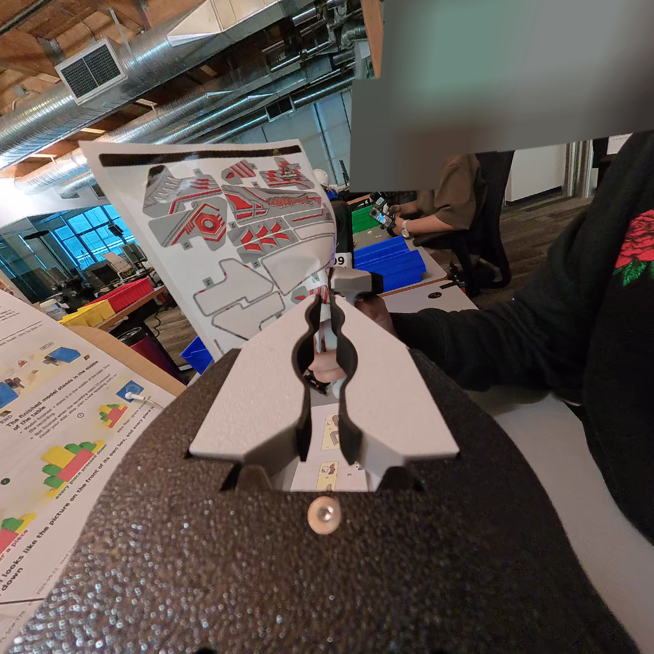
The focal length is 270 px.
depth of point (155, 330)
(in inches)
147.9 in
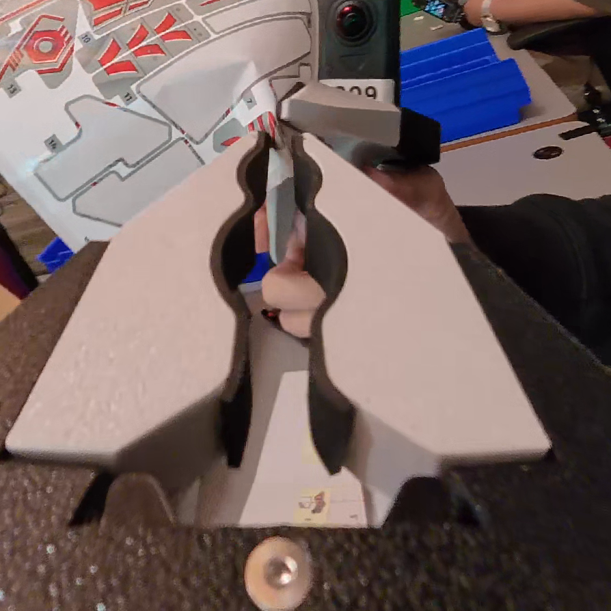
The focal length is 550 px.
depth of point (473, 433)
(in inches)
2.8 in
